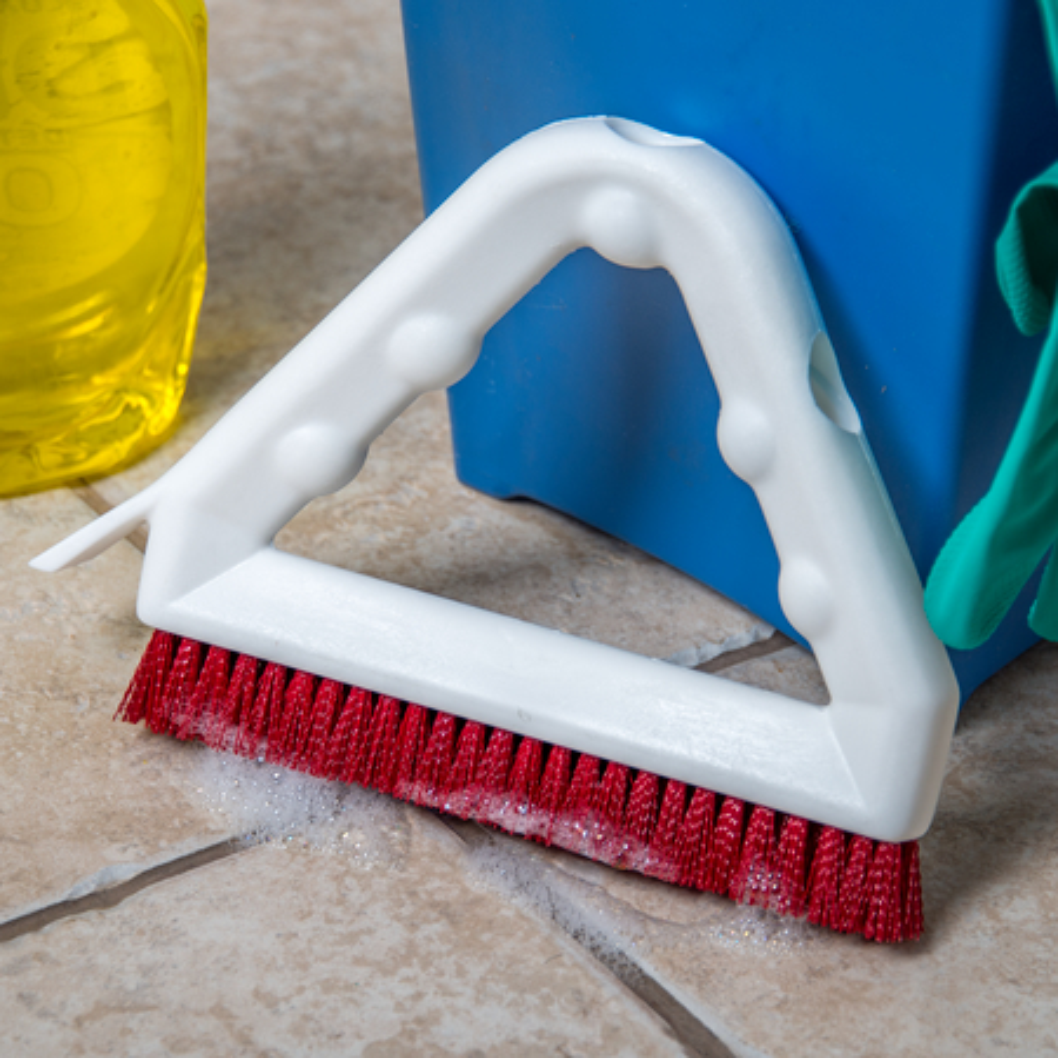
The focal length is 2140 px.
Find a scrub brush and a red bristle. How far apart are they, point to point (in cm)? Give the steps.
Scrub brush: pixel (520, 675), depth ~ 57.4 cm
Red bristle: pixel (525, 788), depth ~ 58.0 cm
Gap in the image plane ~ 3.1 cm
Depth gap = 58.0 - 57.4 = 0.6 cm
Straight-line distance = sqrt(gap in the image plane**2 + depth gap**2) = sqrt(3.1**2 + 0.6**2) = 3.2 cm
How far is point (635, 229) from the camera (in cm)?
55.6
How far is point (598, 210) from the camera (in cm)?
55.9
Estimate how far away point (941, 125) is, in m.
0.532
